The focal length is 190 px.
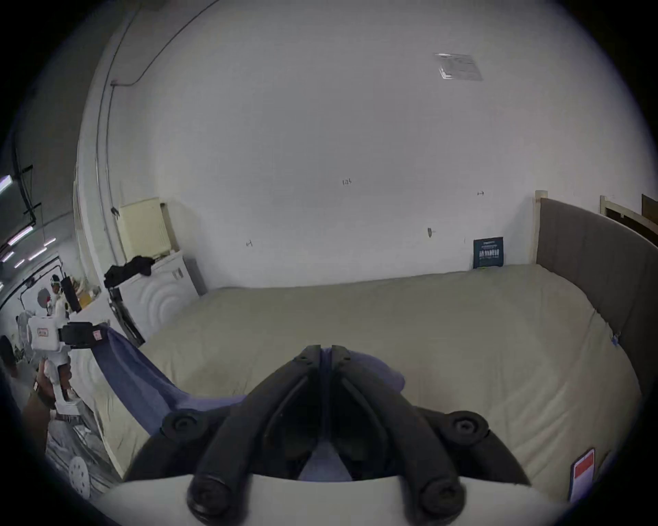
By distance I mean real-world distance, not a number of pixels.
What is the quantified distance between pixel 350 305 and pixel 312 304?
6.66 inches

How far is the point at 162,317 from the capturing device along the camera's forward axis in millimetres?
939

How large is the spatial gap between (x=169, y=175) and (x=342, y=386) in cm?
181.1

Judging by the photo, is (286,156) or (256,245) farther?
(256,245)

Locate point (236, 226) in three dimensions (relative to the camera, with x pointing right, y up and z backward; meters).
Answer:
(-0.564, 0.224, -1.085)

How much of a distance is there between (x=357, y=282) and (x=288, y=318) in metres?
0.370

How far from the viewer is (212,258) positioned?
1251 mm

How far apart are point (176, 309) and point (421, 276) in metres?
1.524

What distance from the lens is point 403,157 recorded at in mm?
717

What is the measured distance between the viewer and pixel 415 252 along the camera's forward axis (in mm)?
855

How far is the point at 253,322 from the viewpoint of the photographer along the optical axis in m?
0.764

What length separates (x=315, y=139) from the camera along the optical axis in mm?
781

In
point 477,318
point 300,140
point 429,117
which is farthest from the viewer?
point 300,140

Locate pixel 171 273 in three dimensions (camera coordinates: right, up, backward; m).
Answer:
(-1.097, -0.070, -1.070)

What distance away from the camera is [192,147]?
95.8 centimetres

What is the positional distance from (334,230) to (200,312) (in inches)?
34.59

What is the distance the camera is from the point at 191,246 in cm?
128.1

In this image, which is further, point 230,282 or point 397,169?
point 230,282

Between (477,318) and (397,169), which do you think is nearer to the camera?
(477,318)

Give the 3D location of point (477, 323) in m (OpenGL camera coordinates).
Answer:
(0.443, -0.179, -0.455)

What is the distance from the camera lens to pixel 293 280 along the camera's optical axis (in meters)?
1.099

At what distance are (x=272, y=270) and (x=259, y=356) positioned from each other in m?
0.622

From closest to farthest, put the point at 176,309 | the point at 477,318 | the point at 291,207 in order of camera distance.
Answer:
the point at 477,318 → the point at 291,207 → the point at 176,309
